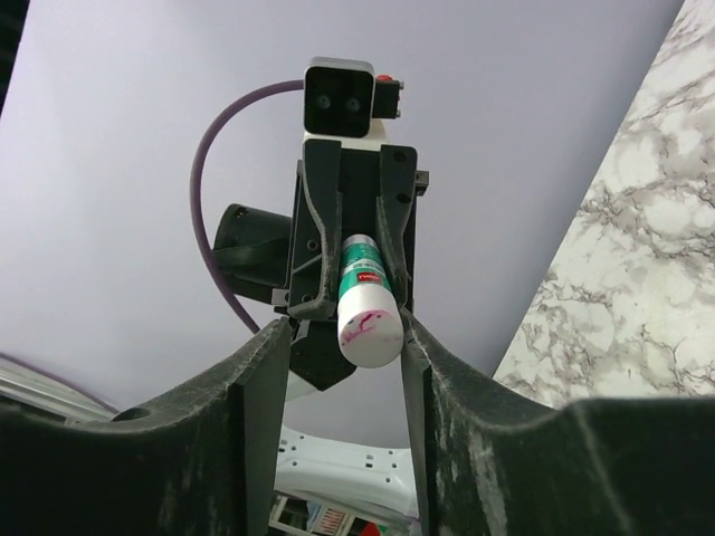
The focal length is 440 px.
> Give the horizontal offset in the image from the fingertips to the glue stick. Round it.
Right by 1 centimetre.
